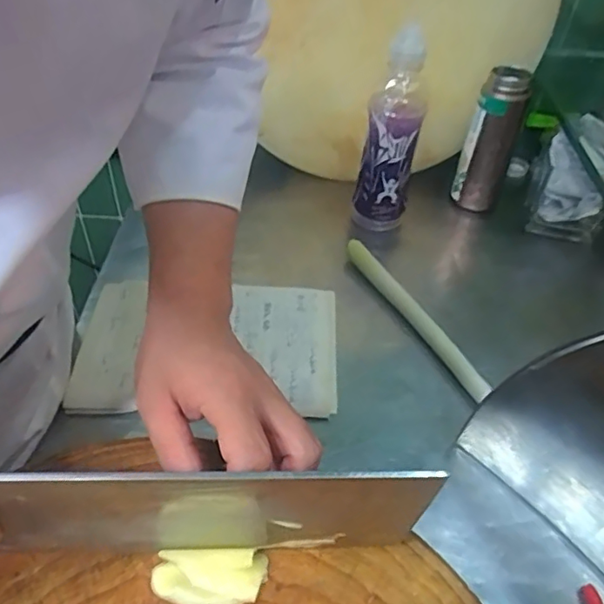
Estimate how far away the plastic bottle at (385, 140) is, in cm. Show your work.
Edge pixels: (415, 23), (369, 230)
Actual span ≈ 25.4 cm
Span in pixels = √((415 - 369)² + (230 - 23)²) = 212 px
Focal length ≈ 550 px
Depth = focal length × actual span / span in pixels = 550 × 25.4 / 212 = 65.9 cm
